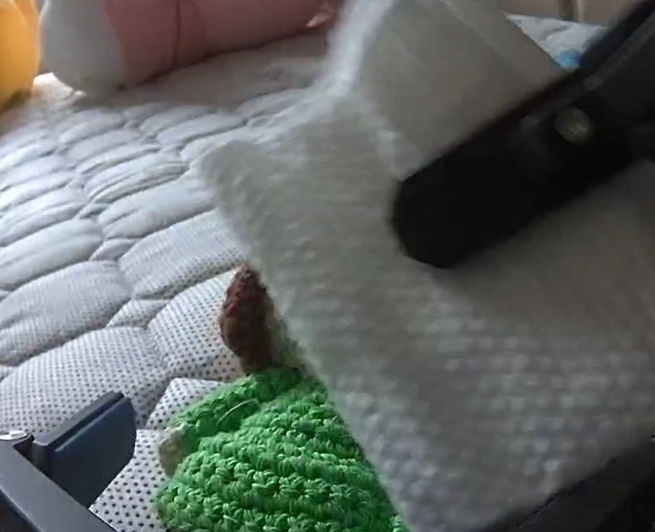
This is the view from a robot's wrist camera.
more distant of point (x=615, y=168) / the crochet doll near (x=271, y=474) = crochet doll near (x=271, y=474)
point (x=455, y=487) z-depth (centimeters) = 9.5
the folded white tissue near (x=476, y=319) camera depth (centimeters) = 10.1
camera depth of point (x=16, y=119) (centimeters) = 72.1
